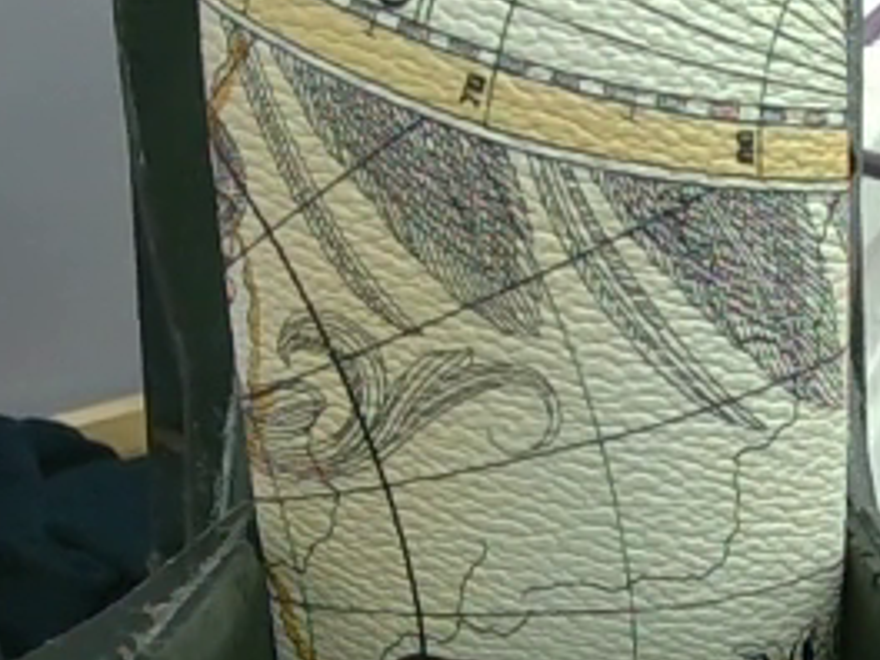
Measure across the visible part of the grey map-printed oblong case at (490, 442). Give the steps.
Actual size ≈ 5.7 cm
Edge pixels: (253, 460), (844, 416)
Size in pixels = √((844 − 253)² + (460 − 416)²) = 593 px
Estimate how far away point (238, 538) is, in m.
0.130
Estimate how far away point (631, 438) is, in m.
0.121
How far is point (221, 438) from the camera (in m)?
0.175
